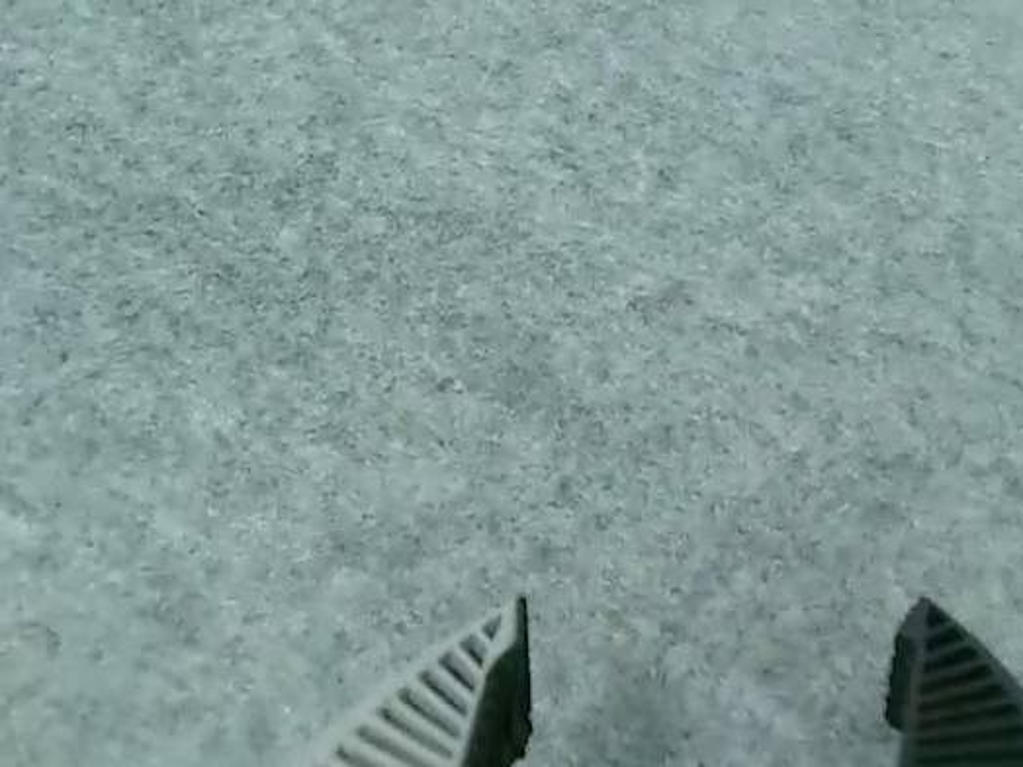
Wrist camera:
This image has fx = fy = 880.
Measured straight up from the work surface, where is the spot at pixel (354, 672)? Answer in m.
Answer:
0.000 meters
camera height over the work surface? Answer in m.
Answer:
0.176 meters
